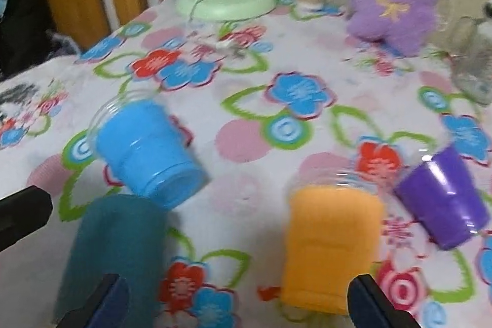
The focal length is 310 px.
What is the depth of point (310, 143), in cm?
29.1
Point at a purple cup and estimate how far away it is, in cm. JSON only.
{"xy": [438, 191], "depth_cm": 20.1}
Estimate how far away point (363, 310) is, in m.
0.099
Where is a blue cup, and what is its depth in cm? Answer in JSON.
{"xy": [131, 132], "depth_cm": 21.6}
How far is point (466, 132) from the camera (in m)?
0.307
